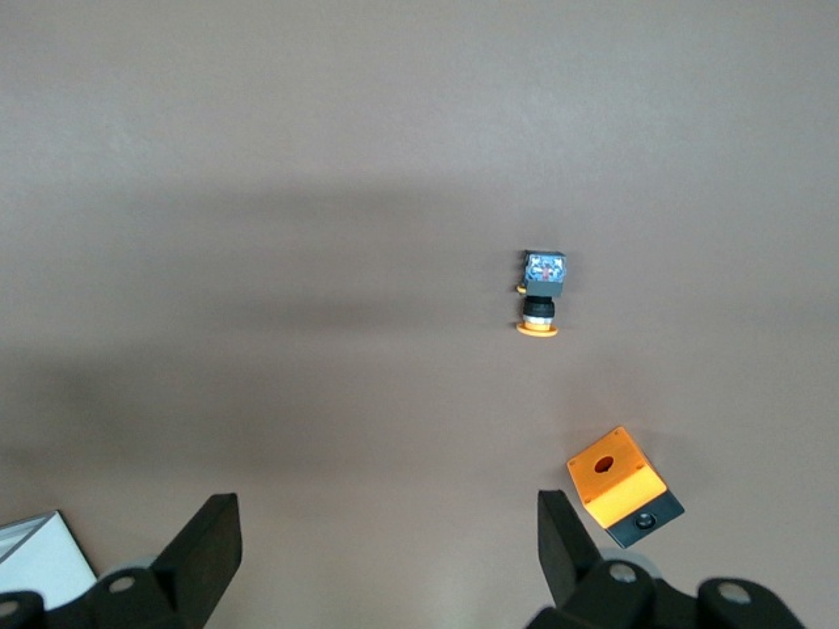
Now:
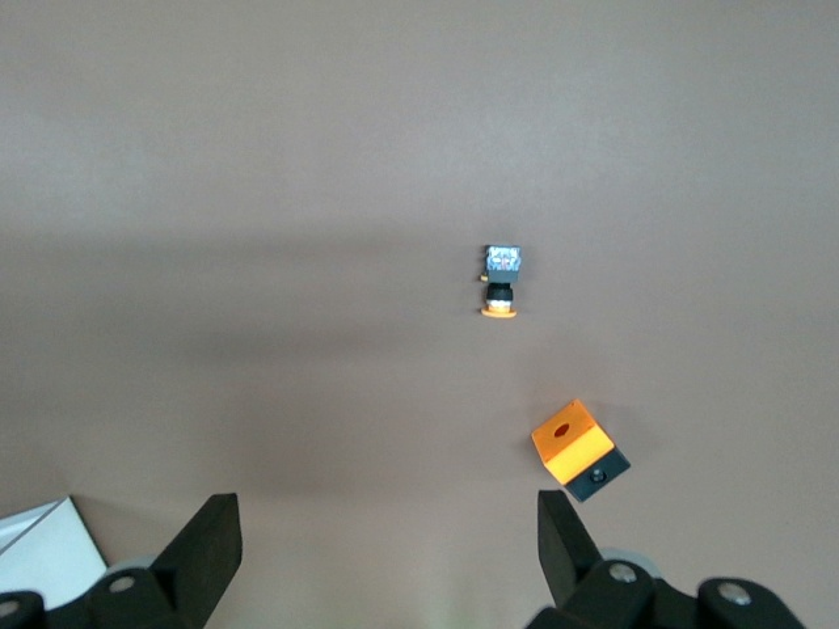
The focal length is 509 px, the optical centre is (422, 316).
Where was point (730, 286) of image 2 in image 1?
[813, 304]
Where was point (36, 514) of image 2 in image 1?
[23, 529]
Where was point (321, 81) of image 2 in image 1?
[335, 52]
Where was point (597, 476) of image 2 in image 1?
[644, 520]
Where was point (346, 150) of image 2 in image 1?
[364, 135]
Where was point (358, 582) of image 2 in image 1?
[369, 609]
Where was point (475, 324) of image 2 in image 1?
[509, 340]
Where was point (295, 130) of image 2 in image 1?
[304, 111]
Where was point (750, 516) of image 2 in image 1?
[813, 561]
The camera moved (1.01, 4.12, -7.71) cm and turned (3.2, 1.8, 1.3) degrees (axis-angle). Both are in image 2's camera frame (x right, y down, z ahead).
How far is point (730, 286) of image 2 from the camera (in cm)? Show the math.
Match in image 1: (813, 304)
Lens distortion: small
Corrected for the turn = (813, 304) rotated by (-3.2, -1.8, -1.3) degrees = (788, 324)
Shift in x = 788 - 730 = 58 px
Pixels from centre = 788 - 422 = 366 px
Depth = (focal length * move right - pixels from centre * move ahead) / shift = (509 * 1.01 - 366 * (-7.71)) / 58 = (514.09 - (-2821.86)) / 58 = 3335.95 / 58 = 57.5 cm
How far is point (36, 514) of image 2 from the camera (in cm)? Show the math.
Match in image 1: (23, 529)
Lens distortion: small
Corrected for the turn = (23, 529) rotated by (-3.2, -1.8, -1.3) degrees = (-9, 579)
Shift in y = 579 - 514 = 65 px
Pixels from centre = 579 - 316 = 263 px
Depth = (focal length * move down - pixels from centre * move ahead) / shift = (509 * 4.12 - 263 * (-7.71)) / 65 = (2097.08 - (-2027.73)) / 65 = 4124.81 / 65 = 63.5 cm
